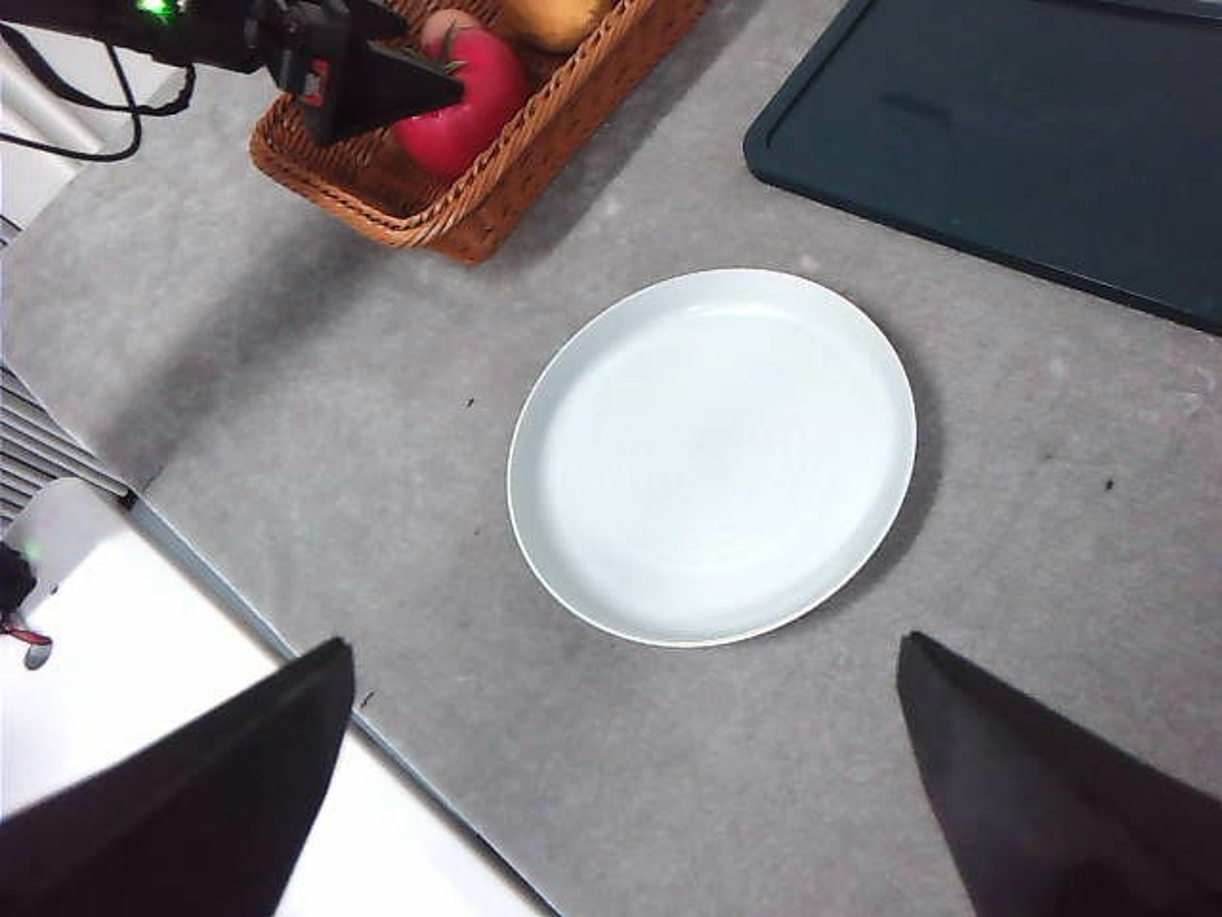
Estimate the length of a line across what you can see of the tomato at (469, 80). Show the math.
Actual size: about 8.1 cm
Edge pixels: (409, 154), (502, 41)
Size in the image = sqrt((502 - 409)^2 + (154 - 41)^2) = 146 px
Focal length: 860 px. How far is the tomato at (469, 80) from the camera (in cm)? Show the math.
Depth = focal length * actual size / size in the image = 860 * 8.1 / 146 = 47.7 cm
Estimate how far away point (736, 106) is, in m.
0.487
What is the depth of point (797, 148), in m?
0.453
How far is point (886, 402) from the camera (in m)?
0.369
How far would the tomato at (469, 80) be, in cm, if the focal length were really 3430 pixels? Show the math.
Depth = focal length * actual size / size in the image = 3430 * 8.1 / 146 = 190.3 cm
